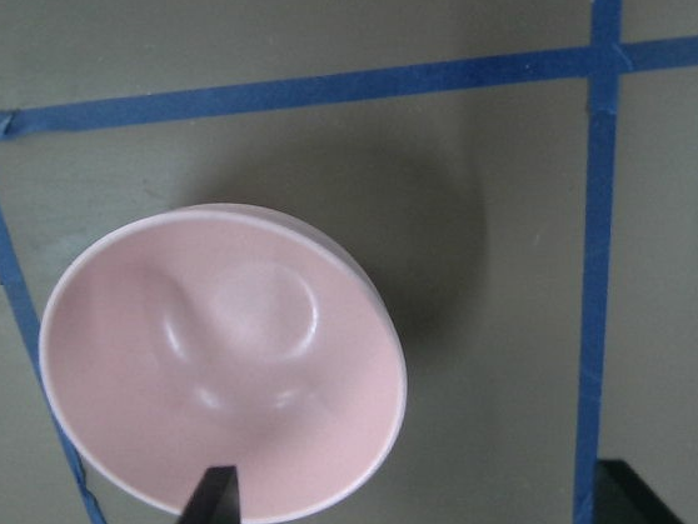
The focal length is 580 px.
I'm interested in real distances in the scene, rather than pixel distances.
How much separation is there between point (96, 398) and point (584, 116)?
20.0 centimetres

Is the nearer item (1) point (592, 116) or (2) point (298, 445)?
(1) point (592, 116)

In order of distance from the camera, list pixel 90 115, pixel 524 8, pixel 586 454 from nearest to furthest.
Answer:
pixel 524 8
pixel 90 115
pixel 586 454

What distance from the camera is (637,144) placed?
20.3 centimetres

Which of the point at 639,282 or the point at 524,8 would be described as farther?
the point at 639,282

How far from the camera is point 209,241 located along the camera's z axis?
8.64 inches

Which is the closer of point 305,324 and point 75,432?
point 75,432

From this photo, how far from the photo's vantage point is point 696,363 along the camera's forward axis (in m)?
0.23

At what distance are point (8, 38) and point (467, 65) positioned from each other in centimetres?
15.9

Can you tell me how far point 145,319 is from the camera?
0.744 ft

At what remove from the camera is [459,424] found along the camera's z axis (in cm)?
25.3

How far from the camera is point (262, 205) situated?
22.1 cm

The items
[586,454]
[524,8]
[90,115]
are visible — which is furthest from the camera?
[586,454]

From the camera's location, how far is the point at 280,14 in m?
0.20

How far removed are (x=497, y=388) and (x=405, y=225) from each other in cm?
8.3

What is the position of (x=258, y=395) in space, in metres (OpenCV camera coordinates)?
(-0.038, 0.056, 0.245)

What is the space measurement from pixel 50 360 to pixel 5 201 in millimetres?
75

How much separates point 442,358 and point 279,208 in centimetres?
9.1

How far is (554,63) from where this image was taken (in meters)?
0.20

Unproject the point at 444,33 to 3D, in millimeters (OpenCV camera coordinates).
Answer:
(32, -77, 194)

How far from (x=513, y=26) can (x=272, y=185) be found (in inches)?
3.96

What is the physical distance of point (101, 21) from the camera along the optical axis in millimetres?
201

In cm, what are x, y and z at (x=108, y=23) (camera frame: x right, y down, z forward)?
(-8.2, -8.1, 20.1)
